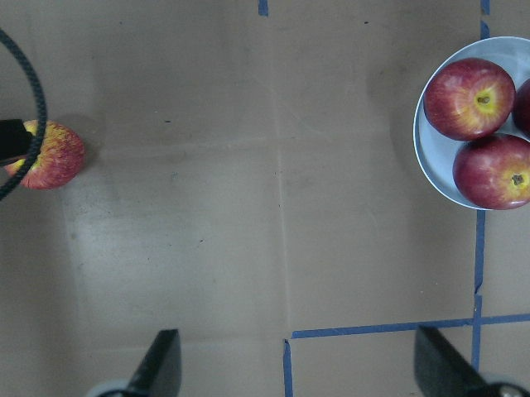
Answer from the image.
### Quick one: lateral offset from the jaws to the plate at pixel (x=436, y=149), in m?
0.172 m right to line up with the plate at pixel (x=436, y=149).

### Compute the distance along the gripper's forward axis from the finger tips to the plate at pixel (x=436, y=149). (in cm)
Still 27.2 cm.

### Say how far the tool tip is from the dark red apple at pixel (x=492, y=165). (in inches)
Close to 12.0 in.

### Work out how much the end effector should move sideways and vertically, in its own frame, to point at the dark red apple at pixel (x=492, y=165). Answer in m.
Aligning the claw with the dark red apple at pixel (x=492, y=165) in the gripper's own frame takes 0.203 m right and 0.069 m up.

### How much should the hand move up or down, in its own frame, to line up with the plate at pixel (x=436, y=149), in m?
For the arm to point straight at the plate at pixel (x=436, y=149), its up/down shift in gripper coordinates is 0.085 m up.

